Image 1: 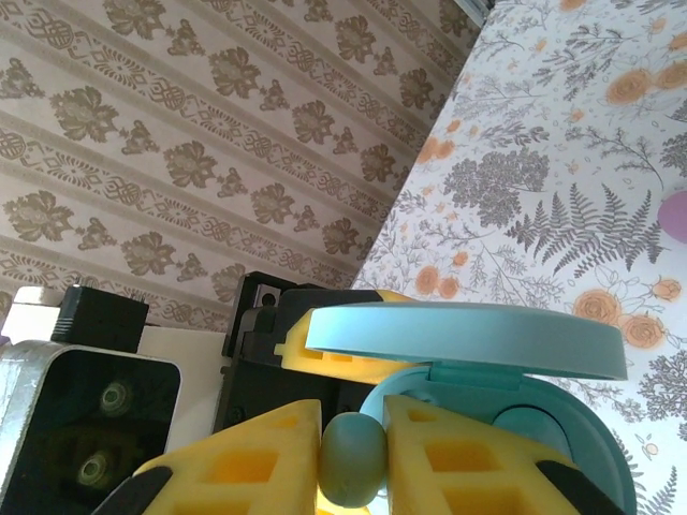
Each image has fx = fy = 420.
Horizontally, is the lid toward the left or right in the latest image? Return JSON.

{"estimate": "right"}

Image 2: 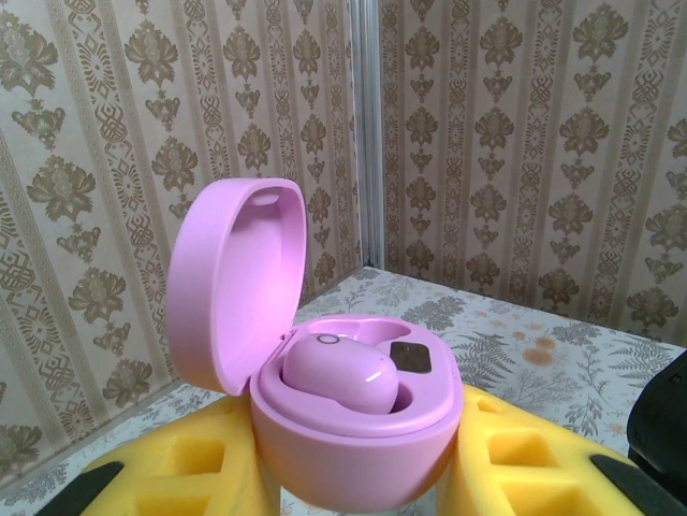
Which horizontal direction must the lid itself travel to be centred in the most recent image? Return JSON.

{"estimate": "right"}

